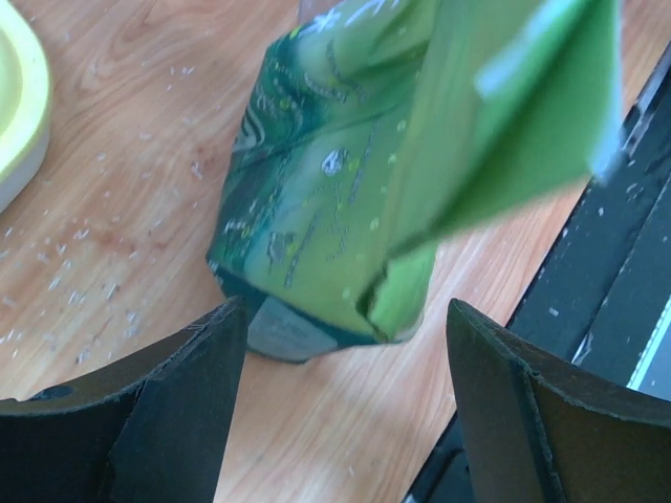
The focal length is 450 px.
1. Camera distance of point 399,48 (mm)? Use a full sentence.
The distance from the camera to point 399,48 is 180 mm.
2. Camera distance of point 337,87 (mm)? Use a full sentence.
The distance from the camera to point 337,87 is 203 mm.
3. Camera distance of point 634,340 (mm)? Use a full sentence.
The distance from the camera to point 634,340 is 385 mm.
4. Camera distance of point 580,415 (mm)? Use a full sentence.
The distance from the camera to point 580,415 is 64 mm.
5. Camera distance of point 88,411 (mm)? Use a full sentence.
The distance from the camera to point 88,411 is 59 mm.
